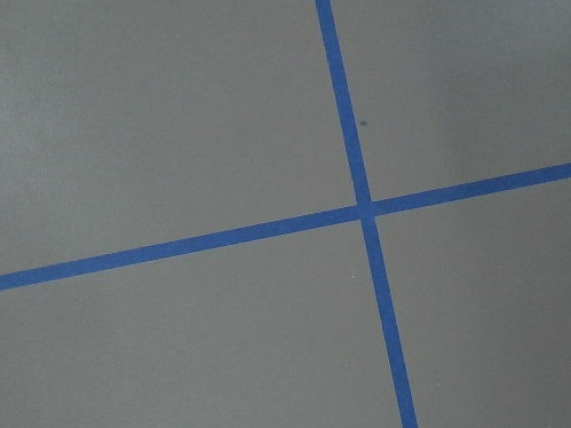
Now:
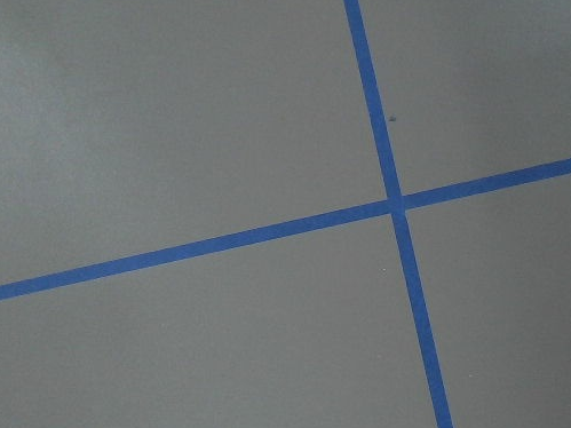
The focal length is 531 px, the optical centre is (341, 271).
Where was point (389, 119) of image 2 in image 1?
[360, 123]
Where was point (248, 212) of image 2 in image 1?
[216, 214]
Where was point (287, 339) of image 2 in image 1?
[254, 344]
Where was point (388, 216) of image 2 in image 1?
[358, 222]
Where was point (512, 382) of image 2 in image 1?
[478, 391]
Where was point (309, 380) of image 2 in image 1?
[275, 386]
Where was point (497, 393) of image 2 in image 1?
[463, 401]
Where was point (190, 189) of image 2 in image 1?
[156, 190]
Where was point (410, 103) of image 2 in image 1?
[382, 108]
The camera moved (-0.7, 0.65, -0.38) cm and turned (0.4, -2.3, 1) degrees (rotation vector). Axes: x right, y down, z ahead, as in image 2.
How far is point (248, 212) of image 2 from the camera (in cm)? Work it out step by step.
Match in image 1: (216, 214)
Lens distortion: small
With the camera's turn undone = (216, 214) rotated by (-0.4, 2.3, -1) degrees = (237, 220)
Parallax in x = 237 - 248 = -11 px
Pixels from centre = 237 - 341 = -104 px
Depth = (focal length · move right - pixels from centre · move ahead) / parallax = (531 · (-0.7) - (-104) · (-0.38)) / (-11) = (-371.7 - 39.52) / (-11) = -411.22 / (-11) = 37.4 cm
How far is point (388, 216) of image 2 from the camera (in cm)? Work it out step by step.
Match in image 1: (358, 222)
Lens distortion: small
With the camera's turn undone = (358, 222) rotated by (-0.4, 2.3, -1) degrees = (379, 225)
Parallax in x = 379 - 388 = -9 px, too small to triangulate
Depth by eye ≈ 36.9 cm
